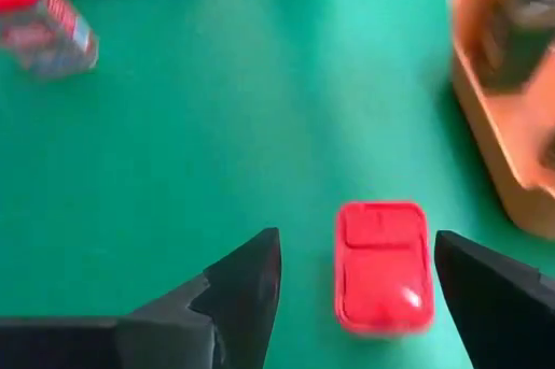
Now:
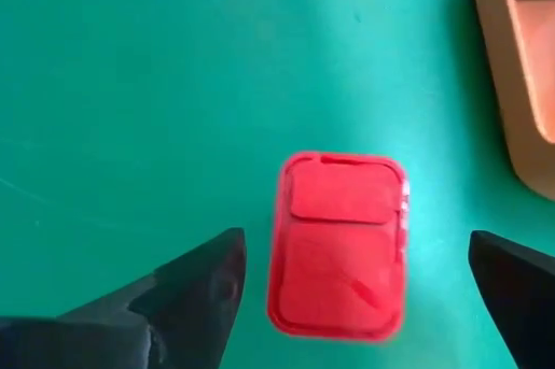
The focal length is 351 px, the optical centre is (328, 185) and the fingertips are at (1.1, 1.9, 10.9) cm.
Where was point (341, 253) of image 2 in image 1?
[384, 267]
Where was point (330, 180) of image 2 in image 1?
[371, 218]
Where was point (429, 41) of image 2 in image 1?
[429, 132]
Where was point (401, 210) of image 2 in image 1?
[426, 233]
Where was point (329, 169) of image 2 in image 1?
[370, 212]
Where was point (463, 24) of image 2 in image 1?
[454, 120]
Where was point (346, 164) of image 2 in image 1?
[382, 208]
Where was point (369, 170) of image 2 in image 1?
[398, 211]
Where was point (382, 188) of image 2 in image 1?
[411, 220]
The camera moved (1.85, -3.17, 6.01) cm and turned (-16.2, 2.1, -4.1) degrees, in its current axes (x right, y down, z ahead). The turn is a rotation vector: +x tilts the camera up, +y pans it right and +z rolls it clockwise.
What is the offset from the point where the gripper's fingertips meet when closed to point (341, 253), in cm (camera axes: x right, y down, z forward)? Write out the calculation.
Match in image 1: (384, 267)
Lens distortion: small
Without the rotation = (384, 267) rotated by (16.2, -2.1, 4.1) degrees = (367, 169)
Parallax in y = 169 − 253 = -84 px
Pixels from centre = 169 − 185 = -16 px
Depth = (focal length × move down − pixels from centre × move ahead) / parallax = (351 × (-3.17) − (-16) × 6.01) / (-84) = (-1112.67 − (-96.16)) / (-84) = -1016.51 / (-84) = 12.1 cm
Right of the camera = (x − centre x) × depth / focal length = (341 − 328) × 12.1 / 351 = 0.4 cm
Down from the camera = (y − centre y) × depth / focal length = (253 − 185) × 12.1 / 351 = 2.3 cm
Offset = (right, down, depth) − fingertips = (0.4, 2.3, 12.1) − (1.1, 1.9, 10.9) = (-0.7, 0.4, 1.2) cm
Would closing now pinch that exact spot? maybe
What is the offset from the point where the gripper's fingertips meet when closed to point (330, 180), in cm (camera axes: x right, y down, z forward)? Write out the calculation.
Match in image 1: (371, 218)
Lens distortion: small
Without the rotation = (371, 218) rotated by (16.2, -2.1, 4.1) degrees = (359, 121)
Parallax in y = 121 − 180 = -59 px
Pixels from centre = 121 − 185 = -64 px
Depth = (focal length × move down − pixels from centre × move ahead) / parallax = (351 × (-3.17) − (-64) × 6.01) / (-59) = (-1112.67 − (-384.64)) / (-59) = -728.03 / (-59) = 12.3 cm
Right of the camera = (x − centre x) × depth / focal length = (330 − 328) × 12.3 / 351 = 0.1 cm
Down from the camera = (y − centre y) × depth / focal length = (180 − 185) × 12.3 / 351 = -0.2 cm
Offset = (right, down, depth) − fingertips = (0.1, -0.2, 12.3) − (1.1, 1.9, 10.9) = (-1.0, -2.1, 1.4) cm
Would closing now pinch that exact spot? no
